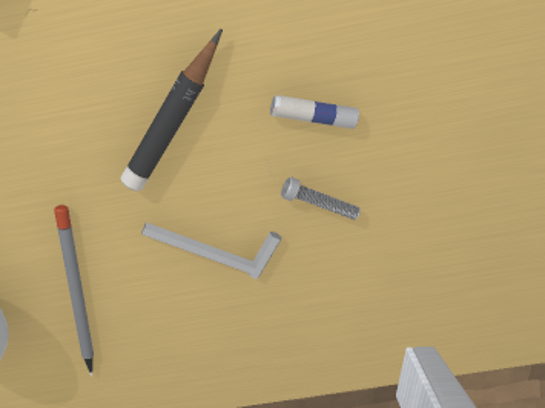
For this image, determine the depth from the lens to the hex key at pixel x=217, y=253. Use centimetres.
34
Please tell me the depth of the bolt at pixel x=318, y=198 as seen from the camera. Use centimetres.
33
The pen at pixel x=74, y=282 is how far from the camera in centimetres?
33
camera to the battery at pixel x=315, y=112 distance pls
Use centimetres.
30
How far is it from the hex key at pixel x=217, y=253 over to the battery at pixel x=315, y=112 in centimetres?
10
